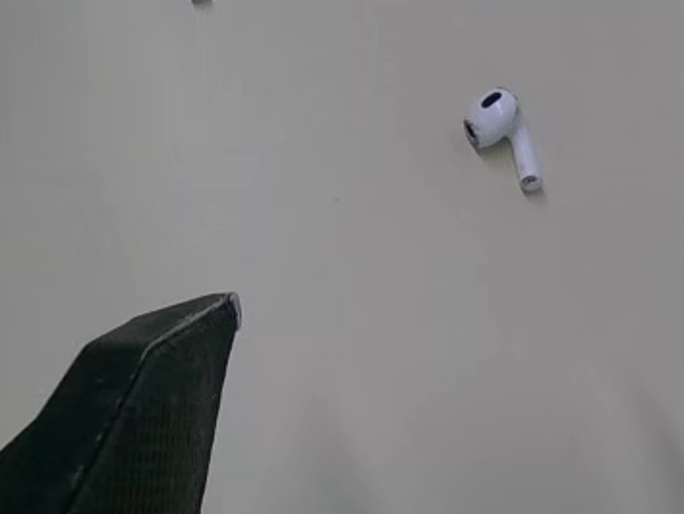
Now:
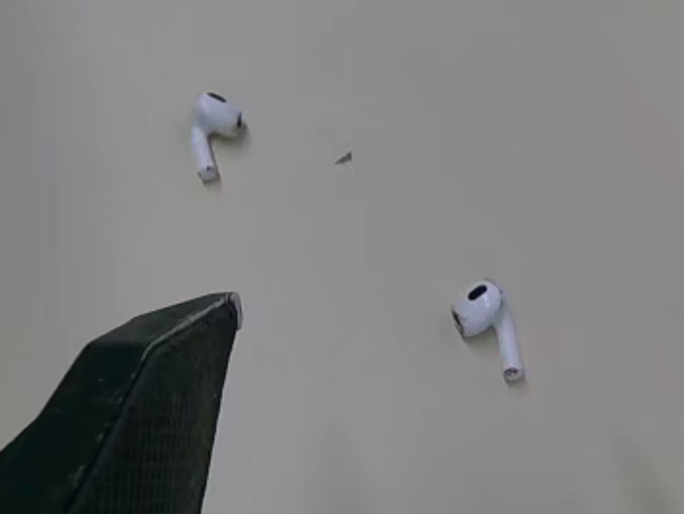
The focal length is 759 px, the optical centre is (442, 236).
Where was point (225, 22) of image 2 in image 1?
out of view
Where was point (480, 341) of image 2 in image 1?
[494, 151]
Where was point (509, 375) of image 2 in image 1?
[526, 185]
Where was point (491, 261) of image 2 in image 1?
[503, 76]
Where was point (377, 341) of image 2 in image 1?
[385, 154]
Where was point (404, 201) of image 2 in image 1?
[408, 18]
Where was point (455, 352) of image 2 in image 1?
[468, 164]
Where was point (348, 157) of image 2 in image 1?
out of view
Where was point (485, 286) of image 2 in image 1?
[500, 93]
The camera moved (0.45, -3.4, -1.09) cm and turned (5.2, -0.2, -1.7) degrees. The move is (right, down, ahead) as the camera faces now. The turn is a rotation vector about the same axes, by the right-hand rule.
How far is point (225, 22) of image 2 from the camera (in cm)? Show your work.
Match in image 1: out of view, so can't triangulate
Depth by eye ~ 27.8 cm
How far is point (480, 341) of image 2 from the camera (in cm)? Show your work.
Match in image 1: (494, 151)
Lens distortion: small
With the camera's turn undone = (494, 151) rotated by (-5.2, 0.2, 1.7) degrees = (498, 222)
Parallax in y = 222 - 341 = -119 px
Pixels from centre = 222 - 236 = -14 px
Depth = (focal length * move down - pixels from centre * move ahead) / parallax = (759 * (-3.4) - (-14) * (-1.09)) / (-119) = (-2580.6 - 15.26) / (-119) = -2595.86 / (-119) = 21.8 cm
